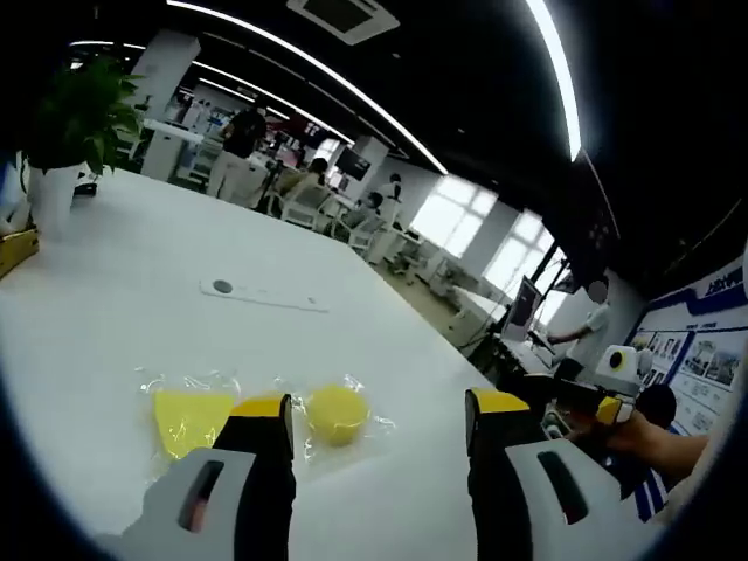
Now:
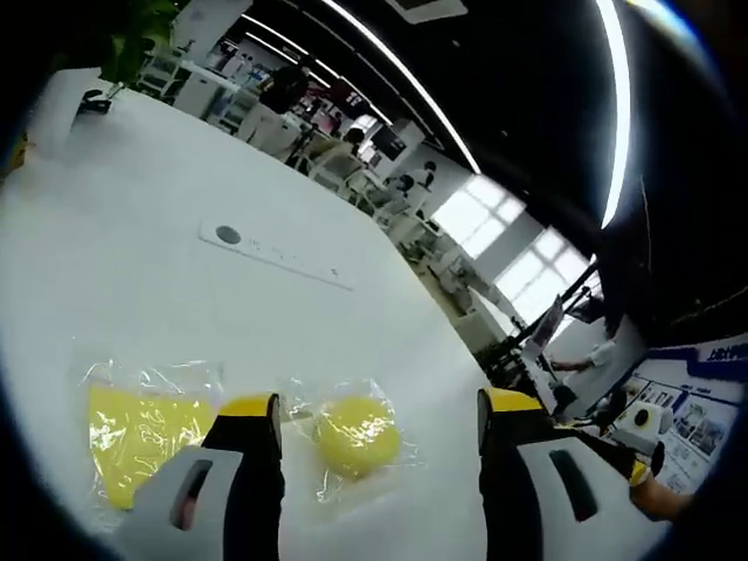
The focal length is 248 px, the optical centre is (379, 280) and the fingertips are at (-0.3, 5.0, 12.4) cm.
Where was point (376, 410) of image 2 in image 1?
[352, 395]
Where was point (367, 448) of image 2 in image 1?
[346, 423]
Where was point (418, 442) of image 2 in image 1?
[396, 420]
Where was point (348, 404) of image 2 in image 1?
[328, 391]
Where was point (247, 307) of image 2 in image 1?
[246, 336]
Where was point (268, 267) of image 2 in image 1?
[257, 306]
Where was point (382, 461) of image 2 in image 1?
[361, 432]
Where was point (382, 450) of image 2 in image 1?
[360, 424]
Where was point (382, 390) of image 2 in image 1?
[357, 381]
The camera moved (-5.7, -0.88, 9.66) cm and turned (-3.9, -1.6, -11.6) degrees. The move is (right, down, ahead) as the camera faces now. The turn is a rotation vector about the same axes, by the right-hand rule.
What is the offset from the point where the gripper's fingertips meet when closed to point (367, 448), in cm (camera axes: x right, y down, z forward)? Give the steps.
Same point in image 1: (346, 423)
Lens distortion: too large to triangulate
Depth by eye ≈ 17.6 cm
Right of the camera ≈ -1.0 cm
Down from the camera ≈ 14.3 cm
Offset = (right, down, depth) − fingertips = (-1.0, 14.3, 17.6) − (-0.3, 5.0, 12.4) = (-0.7, 9.3, 5.2) cm
Between the fingers? no
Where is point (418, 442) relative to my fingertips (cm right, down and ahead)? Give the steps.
Same point in image 1: (396, 420)
Lens distortion: too large to triangulate
Depth by eye ≈ 27.2 cm
Right of the camera ≈ 5.2 cm
Down from the camera ≈ 21.2 cm
Offset = (right, down, depth) − fingertips = (5.2, 21.2, 27.2) − (-0.3, 5.0, 12.4) = (5.5, 16.2, 14.8) cm
Between the fingers? no
